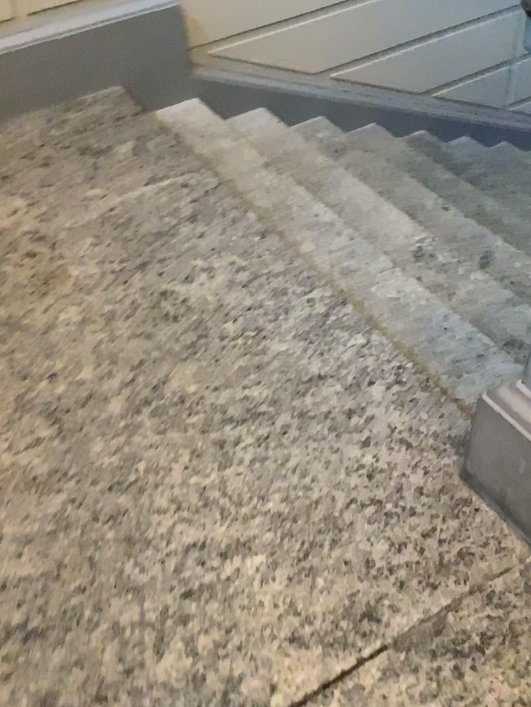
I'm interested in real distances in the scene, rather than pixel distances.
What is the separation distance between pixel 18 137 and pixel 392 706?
2314 millimetres

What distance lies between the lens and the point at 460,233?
2.90 m

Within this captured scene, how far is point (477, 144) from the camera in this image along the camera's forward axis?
4235 mm

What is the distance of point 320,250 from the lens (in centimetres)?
232

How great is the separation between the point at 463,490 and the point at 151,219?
4.23 feet

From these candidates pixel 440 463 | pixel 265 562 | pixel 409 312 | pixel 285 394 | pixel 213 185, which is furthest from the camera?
pixel 213 185

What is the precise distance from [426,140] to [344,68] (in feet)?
2.22

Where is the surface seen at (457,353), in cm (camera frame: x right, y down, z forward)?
(53, 0, 203)

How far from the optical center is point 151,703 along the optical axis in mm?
1283

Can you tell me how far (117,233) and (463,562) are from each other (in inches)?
55.4

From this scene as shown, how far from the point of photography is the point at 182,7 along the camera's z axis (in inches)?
115

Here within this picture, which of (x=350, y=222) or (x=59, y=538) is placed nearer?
(x=59, y=538)

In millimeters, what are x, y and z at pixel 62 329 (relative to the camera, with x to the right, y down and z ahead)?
(-548, -65, 1958)

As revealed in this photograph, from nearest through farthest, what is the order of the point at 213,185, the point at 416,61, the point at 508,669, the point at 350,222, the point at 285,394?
the point at 508,669 < the point at 285,394 < the point at 213,185 < the point at 350,222 < the point at 416,61

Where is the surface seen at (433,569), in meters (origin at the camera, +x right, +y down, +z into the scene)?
(0.32, 0.41, 1.42)

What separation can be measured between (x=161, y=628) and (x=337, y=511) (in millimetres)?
414

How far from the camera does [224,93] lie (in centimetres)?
323

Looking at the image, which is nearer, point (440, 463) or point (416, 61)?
point (440, 463)

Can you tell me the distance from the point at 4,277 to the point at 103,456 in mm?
770

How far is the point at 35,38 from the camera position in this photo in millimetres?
2669

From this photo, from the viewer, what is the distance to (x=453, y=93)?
157 inches

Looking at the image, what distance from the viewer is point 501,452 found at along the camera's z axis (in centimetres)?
138

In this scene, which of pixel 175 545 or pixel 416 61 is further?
pixel 416 61
